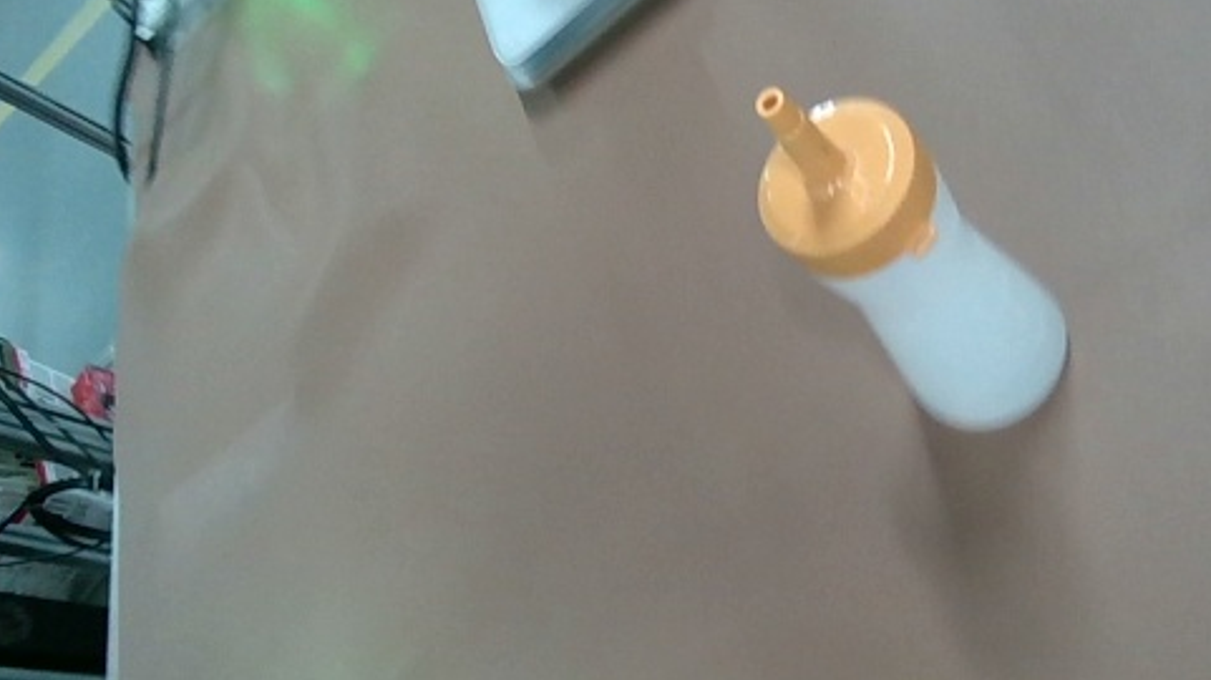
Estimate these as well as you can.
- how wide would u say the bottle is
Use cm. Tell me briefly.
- About 4.5 centimetres.
